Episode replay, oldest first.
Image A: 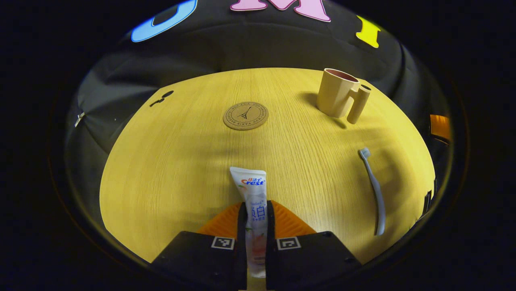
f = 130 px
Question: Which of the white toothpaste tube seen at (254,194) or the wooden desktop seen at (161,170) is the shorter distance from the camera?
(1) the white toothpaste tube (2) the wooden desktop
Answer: 1

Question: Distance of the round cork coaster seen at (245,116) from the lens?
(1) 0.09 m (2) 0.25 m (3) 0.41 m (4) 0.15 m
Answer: 2

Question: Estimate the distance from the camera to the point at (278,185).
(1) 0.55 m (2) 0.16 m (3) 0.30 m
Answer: 2

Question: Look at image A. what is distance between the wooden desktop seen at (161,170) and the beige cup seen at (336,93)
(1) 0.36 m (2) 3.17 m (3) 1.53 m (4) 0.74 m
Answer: 1

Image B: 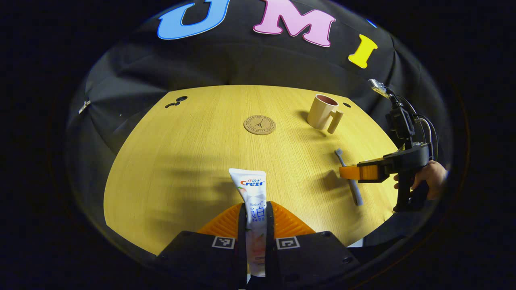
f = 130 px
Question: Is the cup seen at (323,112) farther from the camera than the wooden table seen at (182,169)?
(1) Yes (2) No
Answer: 1

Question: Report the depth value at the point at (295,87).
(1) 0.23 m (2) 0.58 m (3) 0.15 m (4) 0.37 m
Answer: 2

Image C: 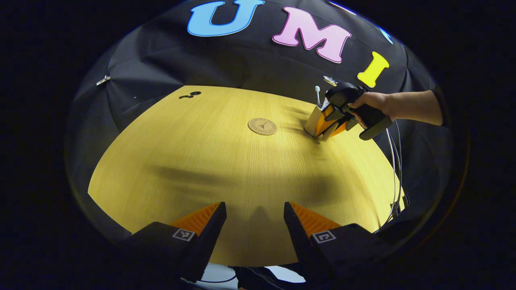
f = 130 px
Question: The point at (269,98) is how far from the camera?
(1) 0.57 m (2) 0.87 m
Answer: 1

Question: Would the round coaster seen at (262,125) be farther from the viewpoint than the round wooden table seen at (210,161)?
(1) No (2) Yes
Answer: 2

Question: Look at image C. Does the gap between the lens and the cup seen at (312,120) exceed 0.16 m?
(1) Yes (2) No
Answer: 1

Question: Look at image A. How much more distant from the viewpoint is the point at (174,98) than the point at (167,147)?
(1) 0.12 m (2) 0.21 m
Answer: 1

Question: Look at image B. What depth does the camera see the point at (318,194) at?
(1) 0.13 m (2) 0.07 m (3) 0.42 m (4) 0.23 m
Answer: 4

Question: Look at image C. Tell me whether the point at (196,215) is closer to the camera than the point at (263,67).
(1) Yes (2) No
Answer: 1

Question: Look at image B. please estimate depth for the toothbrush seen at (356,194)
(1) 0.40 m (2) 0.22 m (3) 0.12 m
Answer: 2

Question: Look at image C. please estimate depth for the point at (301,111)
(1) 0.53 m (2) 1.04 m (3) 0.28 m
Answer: 1

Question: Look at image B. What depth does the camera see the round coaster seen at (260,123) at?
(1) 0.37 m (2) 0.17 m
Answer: 1

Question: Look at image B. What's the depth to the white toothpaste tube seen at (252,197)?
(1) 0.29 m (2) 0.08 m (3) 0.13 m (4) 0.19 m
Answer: 3

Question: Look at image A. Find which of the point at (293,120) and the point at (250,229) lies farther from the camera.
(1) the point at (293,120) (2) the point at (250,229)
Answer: 1

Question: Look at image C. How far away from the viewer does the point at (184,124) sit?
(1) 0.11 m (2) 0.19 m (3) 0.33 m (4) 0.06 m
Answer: 3

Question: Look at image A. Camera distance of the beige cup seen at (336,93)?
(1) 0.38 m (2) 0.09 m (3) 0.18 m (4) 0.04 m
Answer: 3

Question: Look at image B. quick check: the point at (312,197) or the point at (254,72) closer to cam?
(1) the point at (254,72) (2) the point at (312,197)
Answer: 2

